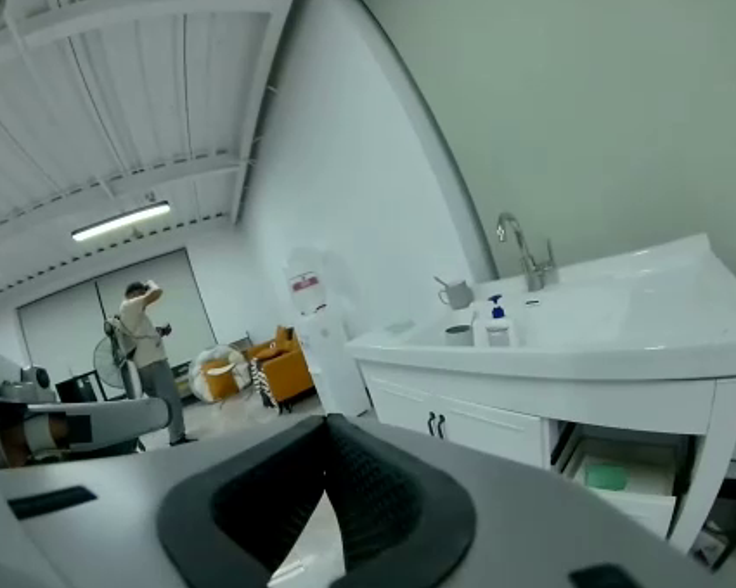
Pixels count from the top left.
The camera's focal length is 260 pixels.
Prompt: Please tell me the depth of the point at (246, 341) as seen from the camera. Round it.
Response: around 395 centimeters

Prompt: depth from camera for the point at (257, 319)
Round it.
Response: around 403 centimeters

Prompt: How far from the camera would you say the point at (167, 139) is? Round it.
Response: around 178 centimeters

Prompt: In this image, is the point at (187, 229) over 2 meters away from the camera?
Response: yes

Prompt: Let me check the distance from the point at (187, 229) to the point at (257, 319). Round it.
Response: around 193 centimeters

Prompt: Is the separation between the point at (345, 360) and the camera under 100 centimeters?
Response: no

